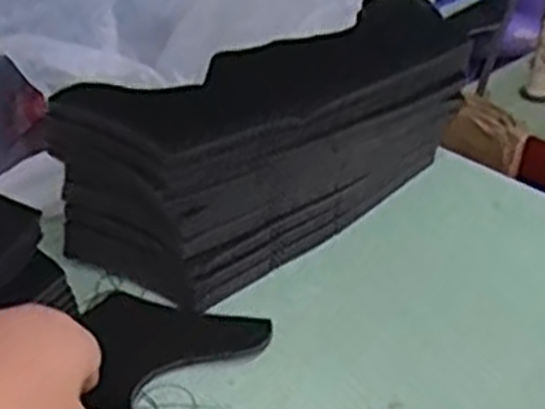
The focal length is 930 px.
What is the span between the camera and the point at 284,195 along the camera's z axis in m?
0.546

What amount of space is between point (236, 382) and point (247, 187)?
11.1 centimetres

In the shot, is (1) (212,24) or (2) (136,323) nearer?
(2) (136,323)

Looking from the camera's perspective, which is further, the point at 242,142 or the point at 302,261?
the point at 302,261

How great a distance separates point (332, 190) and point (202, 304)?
109 mm

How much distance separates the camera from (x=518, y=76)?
848 millimetres

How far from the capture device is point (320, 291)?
543mm

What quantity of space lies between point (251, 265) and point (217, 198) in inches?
2.17

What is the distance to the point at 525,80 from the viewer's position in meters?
0.839

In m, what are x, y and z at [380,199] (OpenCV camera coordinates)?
(0.072, -0.003, 0.617)

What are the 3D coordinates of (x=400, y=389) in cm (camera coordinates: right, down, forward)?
(6.6, 9.5, 47.7)

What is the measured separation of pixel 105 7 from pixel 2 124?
374mm

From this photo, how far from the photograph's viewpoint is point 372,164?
1.903 feet

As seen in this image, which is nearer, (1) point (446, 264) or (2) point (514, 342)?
(2) point (514, 342)

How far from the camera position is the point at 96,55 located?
1.973 ft

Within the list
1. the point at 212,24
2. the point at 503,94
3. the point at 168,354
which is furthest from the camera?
the point at 503,94

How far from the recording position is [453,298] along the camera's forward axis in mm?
537

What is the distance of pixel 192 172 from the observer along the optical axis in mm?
497

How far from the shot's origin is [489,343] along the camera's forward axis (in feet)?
1.662

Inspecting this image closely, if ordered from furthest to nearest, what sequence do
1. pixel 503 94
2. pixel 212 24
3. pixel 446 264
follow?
pixel 503 94 → pixel 212 24 → pixel 446 264

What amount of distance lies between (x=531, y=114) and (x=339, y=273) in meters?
0.356

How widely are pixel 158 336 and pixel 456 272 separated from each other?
0.183 meters

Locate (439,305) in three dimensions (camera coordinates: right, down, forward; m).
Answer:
(0.096, 0.058, 0.532)
